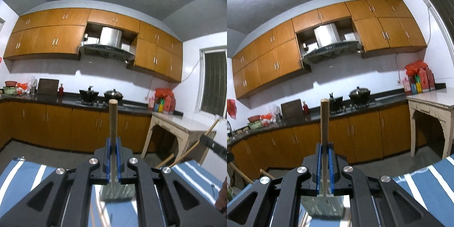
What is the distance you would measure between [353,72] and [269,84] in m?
1.462

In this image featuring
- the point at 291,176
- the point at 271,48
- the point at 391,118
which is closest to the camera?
the point at 291,176

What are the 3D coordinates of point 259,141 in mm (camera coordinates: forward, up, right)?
(1638, -473, -1328)

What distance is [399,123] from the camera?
141.1 cm

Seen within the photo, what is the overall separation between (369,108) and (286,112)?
146.7 centimetres

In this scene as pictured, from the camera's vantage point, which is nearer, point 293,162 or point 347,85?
point 293,162

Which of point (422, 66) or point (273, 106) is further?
point (273, 106)

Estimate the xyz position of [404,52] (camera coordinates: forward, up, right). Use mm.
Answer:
(1708, 1056, 1154)

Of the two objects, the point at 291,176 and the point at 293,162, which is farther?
the point at 293,162

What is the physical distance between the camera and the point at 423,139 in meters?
1.421

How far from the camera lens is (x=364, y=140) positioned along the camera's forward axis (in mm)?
1489

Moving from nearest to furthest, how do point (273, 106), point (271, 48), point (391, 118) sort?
point (391, 118), point (271, 48), point (273, 106)

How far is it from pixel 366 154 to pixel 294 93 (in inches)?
61.86

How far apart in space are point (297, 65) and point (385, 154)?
1.772 m

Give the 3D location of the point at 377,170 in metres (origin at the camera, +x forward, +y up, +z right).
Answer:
(1.349, -0.704, 0.478)

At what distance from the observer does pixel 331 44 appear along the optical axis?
139.4 centimetres

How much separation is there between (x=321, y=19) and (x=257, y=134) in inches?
83.72

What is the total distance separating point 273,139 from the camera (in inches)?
63.07

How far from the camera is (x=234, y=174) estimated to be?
1.083 m

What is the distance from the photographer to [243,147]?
1.309m

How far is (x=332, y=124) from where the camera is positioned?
1.484 m

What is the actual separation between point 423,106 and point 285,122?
6.238 feet

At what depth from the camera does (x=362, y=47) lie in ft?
5.159
